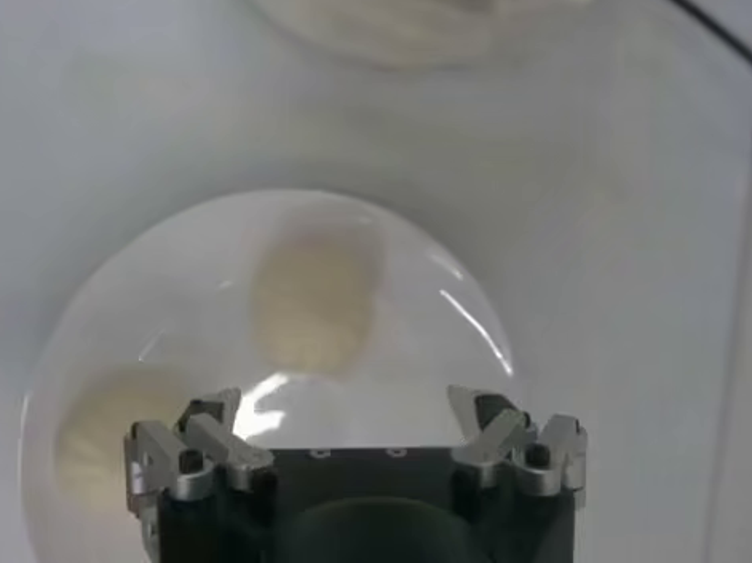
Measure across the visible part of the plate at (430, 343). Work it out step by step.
Actual span ~ 27.8 cm
Opposite edges: (28, 430), (469, 274)
Span in the image = sqrt((469 - 28)**2 + (430 - 274)**2) = 468 px
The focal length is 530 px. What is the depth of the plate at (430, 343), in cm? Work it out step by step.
Depth = focal length * actual span / span in the image = 530 * 27.8 / 468 = 31.5 cm
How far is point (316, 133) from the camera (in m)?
0.339
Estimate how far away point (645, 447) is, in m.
0.385
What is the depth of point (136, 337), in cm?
31.0
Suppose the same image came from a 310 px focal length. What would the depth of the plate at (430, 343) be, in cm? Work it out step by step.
Depth = focal length * actual span / span in the image = 310 * 27.8 / 468 = 18.4 cm
